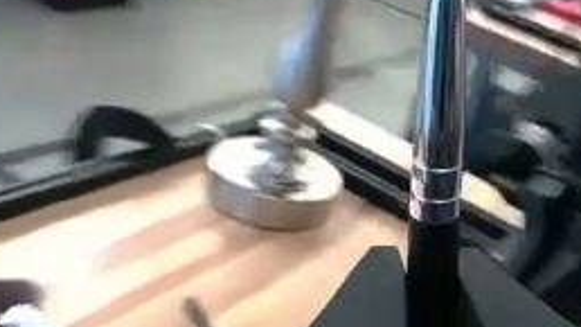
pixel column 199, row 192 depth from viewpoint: 72 centimetres
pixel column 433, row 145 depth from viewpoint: 9 centimetres
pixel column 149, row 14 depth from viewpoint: 384 centimetres
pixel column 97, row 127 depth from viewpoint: 74 centimetres
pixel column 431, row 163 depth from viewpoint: 9 centimetres
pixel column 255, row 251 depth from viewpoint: 65 centimetres
